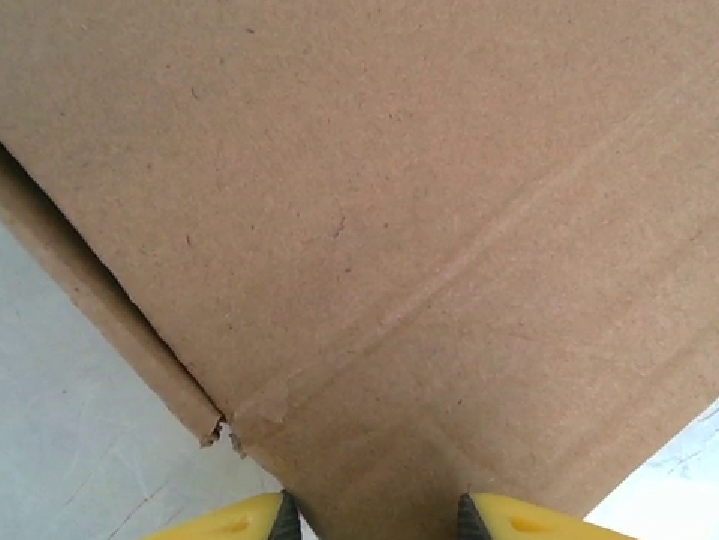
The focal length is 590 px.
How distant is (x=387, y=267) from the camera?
0.299 feet

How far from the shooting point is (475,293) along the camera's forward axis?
9.4 centimetres

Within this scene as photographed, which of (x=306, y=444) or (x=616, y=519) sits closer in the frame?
(x=306, y=444)

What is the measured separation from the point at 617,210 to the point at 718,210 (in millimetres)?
19

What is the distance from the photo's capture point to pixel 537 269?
0.311 feet

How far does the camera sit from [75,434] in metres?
0.13

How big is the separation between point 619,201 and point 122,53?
0.262 ft

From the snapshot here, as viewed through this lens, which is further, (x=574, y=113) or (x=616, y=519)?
(x=616, y=519)

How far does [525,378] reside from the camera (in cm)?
9.4

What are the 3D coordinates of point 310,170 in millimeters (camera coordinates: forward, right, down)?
(89, -7, -15)

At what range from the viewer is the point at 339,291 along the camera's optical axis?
0.09 metres

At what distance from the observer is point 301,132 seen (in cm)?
8.9

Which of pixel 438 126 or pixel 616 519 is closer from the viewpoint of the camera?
pixel 438 126

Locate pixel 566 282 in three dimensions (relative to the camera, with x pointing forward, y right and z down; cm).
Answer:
(9.5, 3.4, 0.2)

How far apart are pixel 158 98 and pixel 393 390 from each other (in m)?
0.06

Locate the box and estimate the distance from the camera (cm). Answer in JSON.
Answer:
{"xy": [474, 167], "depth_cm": 9.3}

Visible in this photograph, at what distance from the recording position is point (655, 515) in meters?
0.14

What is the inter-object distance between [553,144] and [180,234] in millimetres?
60
